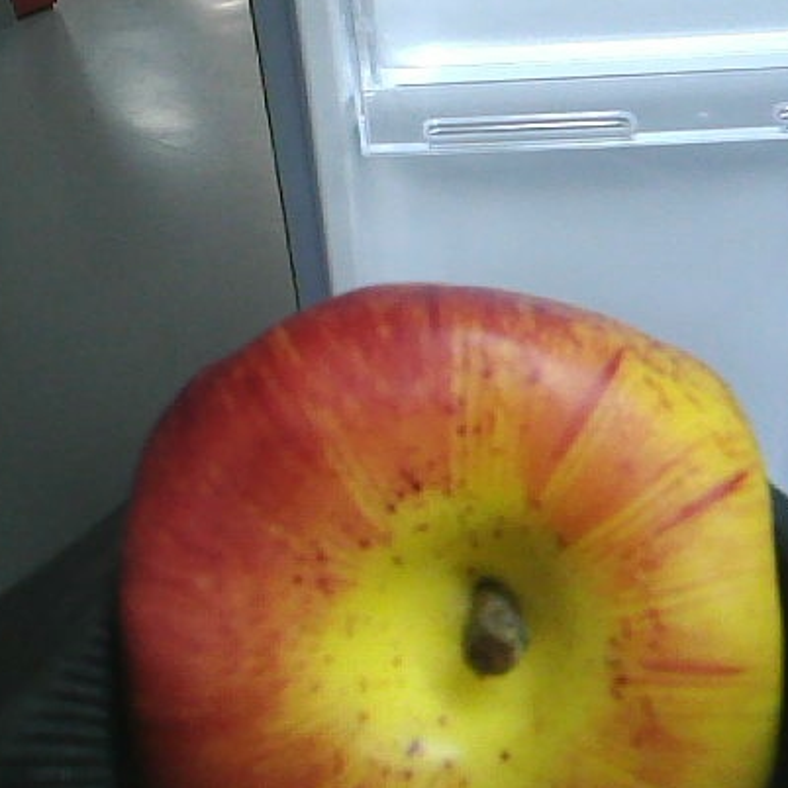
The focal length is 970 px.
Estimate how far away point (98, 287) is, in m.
2.19
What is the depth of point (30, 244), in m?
2.35
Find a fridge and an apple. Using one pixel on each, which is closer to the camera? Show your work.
Fridge: pixel (757, 110), depth ≈ 38.3 cm
Apple: pixel (447, 547), depth ≈ 8.7 cm
Depths: 8.7 < 38.3
Closer: apple
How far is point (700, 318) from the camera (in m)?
0.52
